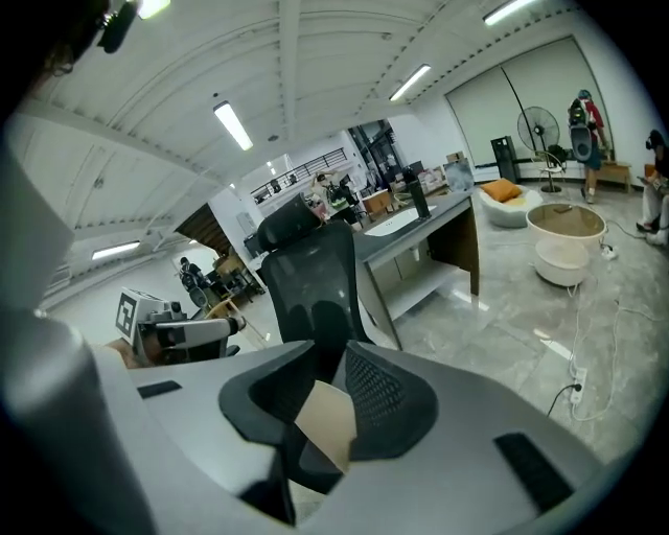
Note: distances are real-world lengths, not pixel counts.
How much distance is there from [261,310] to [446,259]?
9.657 feet

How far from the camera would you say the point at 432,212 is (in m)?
0.707

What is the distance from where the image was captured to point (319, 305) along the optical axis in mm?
620

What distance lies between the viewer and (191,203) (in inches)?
116.18

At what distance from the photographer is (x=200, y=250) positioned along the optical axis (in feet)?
16.819

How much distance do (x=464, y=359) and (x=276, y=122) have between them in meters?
4.074

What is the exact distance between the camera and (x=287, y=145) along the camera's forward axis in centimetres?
319.7

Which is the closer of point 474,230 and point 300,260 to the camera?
point 300,260

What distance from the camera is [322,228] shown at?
61.6 cm

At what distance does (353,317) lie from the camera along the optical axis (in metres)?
0.546

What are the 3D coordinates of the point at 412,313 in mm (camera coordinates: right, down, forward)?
(627, 385, 1161)

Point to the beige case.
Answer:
(325, 424)

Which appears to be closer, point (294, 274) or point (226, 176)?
point (294, 274)

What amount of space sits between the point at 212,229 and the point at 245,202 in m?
1.980

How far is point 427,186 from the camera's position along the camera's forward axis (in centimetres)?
410.1

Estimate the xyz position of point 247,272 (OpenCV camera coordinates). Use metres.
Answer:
(-2.323, 0.172, 3.944)

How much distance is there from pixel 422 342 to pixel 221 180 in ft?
15.044
